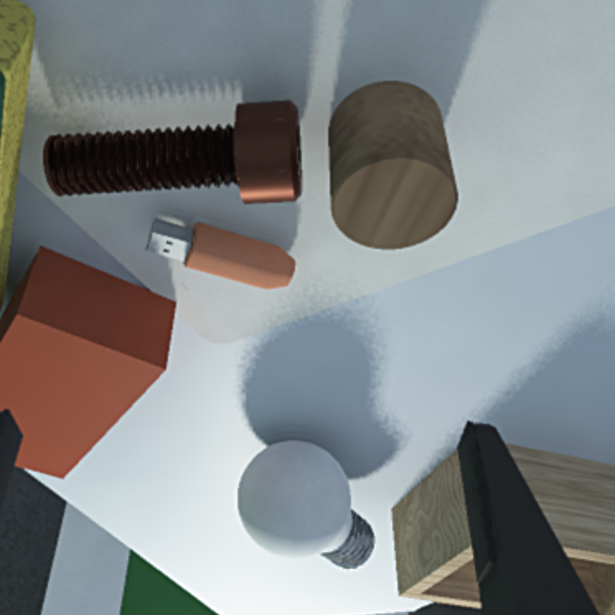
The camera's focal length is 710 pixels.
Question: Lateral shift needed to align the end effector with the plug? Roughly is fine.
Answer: 11 millimetres to the left

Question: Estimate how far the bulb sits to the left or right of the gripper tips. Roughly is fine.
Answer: 16 millimetres to the right

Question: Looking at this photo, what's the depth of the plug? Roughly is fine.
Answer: 206 millimetres

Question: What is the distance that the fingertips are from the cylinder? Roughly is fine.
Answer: 68 millimetres

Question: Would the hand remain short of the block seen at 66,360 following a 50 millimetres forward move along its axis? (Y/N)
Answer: Y

